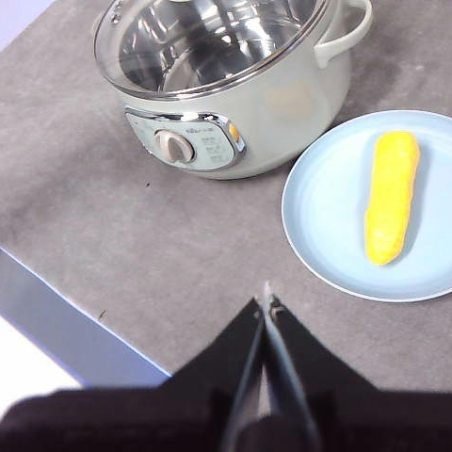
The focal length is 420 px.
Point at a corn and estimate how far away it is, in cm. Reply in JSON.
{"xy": [396, 148], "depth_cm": 38.1}
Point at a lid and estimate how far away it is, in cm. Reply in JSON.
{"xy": [160, 49], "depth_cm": 47.2}
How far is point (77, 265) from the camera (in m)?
0.471
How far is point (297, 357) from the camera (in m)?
0.092
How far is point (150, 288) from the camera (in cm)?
43.0
